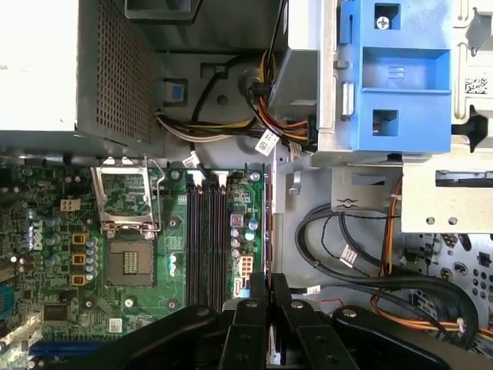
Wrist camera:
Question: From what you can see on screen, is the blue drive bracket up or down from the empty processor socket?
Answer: up

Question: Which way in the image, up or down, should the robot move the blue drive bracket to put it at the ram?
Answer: down

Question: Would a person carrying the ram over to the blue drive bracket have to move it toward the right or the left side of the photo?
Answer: right

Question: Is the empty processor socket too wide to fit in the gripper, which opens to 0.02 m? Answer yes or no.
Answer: yes

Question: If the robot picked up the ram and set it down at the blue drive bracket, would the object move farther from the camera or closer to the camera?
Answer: closer

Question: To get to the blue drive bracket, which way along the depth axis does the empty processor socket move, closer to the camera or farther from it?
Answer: closer

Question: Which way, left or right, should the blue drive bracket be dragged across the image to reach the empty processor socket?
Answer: left

